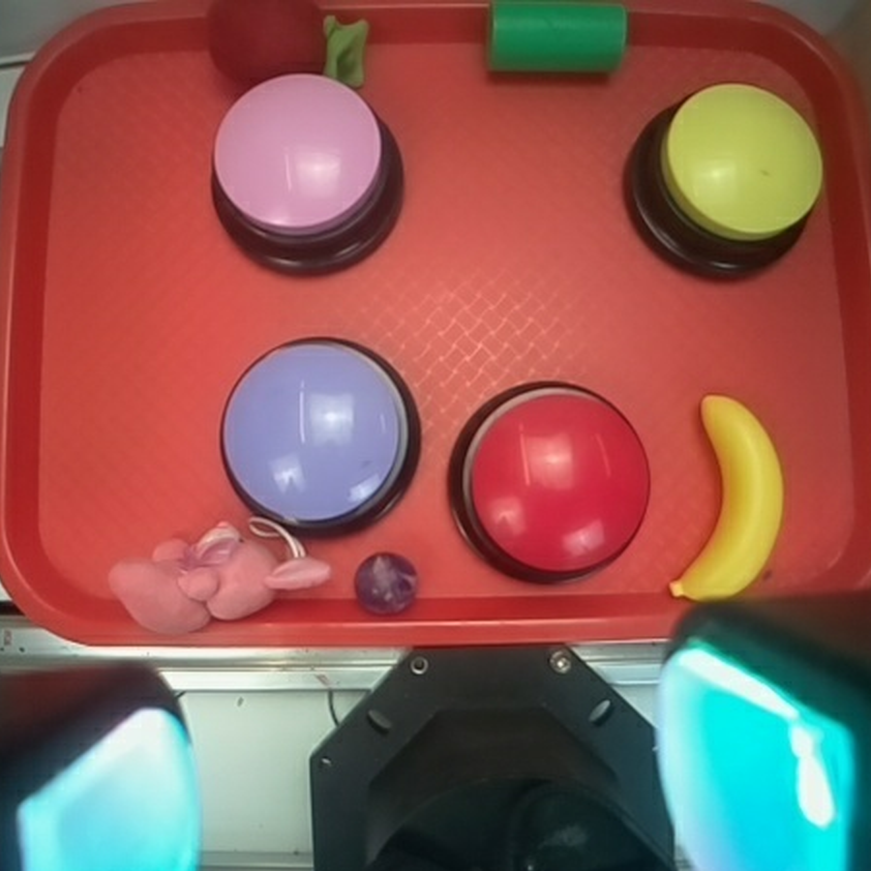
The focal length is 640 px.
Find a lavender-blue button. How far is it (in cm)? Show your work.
Pixel: (318, 434)
Edge pixels: (221, 436), (415, 436)
Size in the image = 415 - 221 = 194 px
Actual size ≈ 8.0 cm
Depth = focal length × actual size / size in the image = 640 × 8.0 / 194 = 26.4 cm
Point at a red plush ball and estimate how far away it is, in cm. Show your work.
Pixel: (268, 33)
Edge pixels: (208, 44), (324, 44)
Size in the image = 324 - 208 = 116 px
Actual size ≈ 5.2 cm
Depth = focal length × actual size / size in the image = 640 × 5.2 / 116 = 28.7 cm
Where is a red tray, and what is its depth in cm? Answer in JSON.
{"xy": [506, 291], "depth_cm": 29.4}
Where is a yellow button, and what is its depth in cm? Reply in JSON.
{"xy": [744, 165], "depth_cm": 26.1}
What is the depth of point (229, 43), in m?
0.266
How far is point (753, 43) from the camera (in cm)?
30.1
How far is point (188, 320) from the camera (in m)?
0.290
